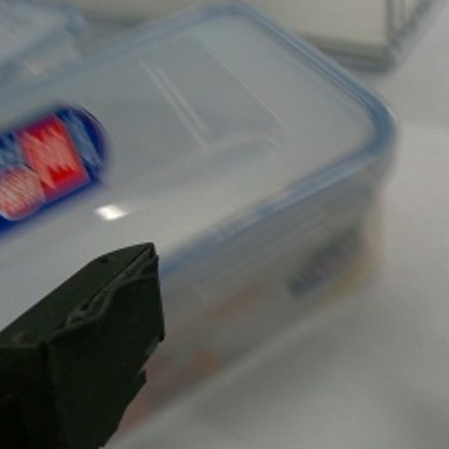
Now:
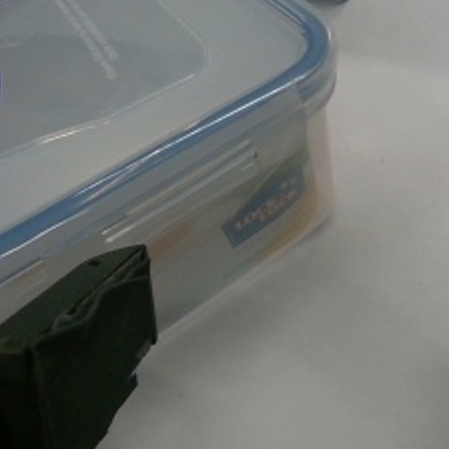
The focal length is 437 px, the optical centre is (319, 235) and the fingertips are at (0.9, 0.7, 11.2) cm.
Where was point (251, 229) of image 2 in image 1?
[311, 283]
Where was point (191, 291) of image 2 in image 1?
[252, 337]
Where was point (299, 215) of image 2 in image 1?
[355, 272]
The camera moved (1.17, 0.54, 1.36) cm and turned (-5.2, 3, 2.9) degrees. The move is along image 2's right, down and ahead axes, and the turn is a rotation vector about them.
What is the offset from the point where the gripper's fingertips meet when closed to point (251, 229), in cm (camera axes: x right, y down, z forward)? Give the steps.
In image 1: (311, 283)
Lens distortion: small
With the camera's turn undone = (311, 283) rotated by (5.2, -3, -2.9) degrees = (290, 244)
Shift in x = 290 - 251 = 39 px
Pixels from centre = 290 - 319 = -29 px
Depth = (focal length · move right - pixels from centre · move ahead) / shift = (437 · 1.17 - (-29) · 1.36) / 39 = (511.29 - (-39.44)) / 39 = 550.73 / 39 = 14.1 cm
Right of the camera = (x - centre x) · depth / focal length = (251 - 319) · 14.1 / 437 = -2.2 cm
Down from the camera = (y - centre y) · depth / focal length = (229 - 235) · 14.1 / 437 = -0.2 cm
From the fingertips = (right, down, depth) - fingertips = (-2.2, -0.2, 14.1) - (0.9, 0.7, 11.2) = (-3.1, -0.9, 2.9) cm
Is that point where the fingertips would close? no
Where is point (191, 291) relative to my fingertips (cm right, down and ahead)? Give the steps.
In image 1: (252, 337)
Lens distortion: small
With the camera's turn undone = (252, 337) rotated by (5.2, -3, -2.9) degrees = (234, 300)
Shift in x = 234 - 191 = 43 px
Pixels from centre = 234 - 319 = -85 px
Depth = (focal length · move right - pixels from centre · move ahead) / shift = (437 · 1.17 - (-85) · 1.36) / 43 = (511.29 - (-115.6)) / 43 = 626.89 / 43 = 14.6 cm
Right of the camera = (x - centre x) · depth / focal length = (191 - 319) · 14.6 / 437 = -4.3 cm
Down from the camera = (y - centre y) · depth / focal length = (291 - 235) · 14.6 / 437 = 1.9 cm
From the fingertips = (right, down, depth) - fingertips = (-4.3, 1.9, 14.6) - (0.9, 0.7, 11.2) = (-5.2, 1.2, 3.4) cm
Is that point where the fingertips would close? no
